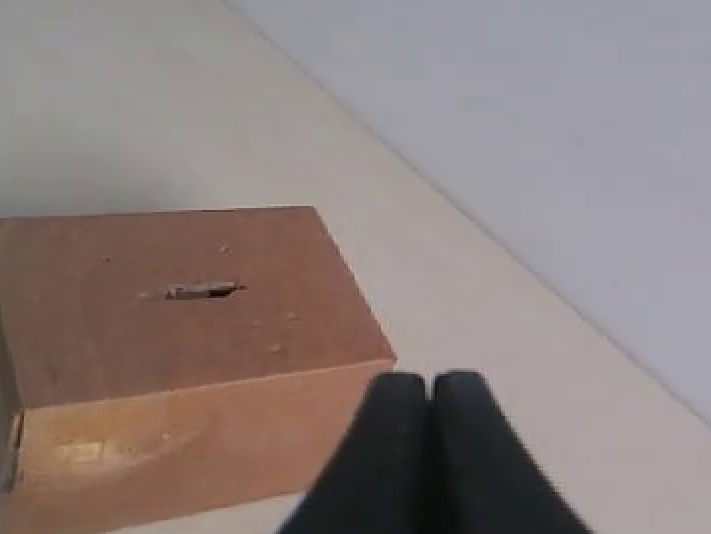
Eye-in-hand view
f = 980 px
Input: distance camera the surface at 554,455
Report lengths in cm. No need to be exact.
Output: 68 centimeters
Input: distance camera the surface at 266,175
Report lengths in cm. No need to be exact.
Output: 83 centimeters
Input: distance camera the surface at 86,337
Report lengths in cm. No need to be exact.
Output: 50 centimeters
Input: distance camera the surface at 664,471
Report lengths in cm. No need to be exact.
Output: 69 centimeters
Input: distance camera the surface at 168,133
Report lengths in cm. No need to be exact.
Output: 84 centimeters
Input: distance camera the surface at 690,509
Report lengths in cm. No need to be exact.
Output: 67 centimeters
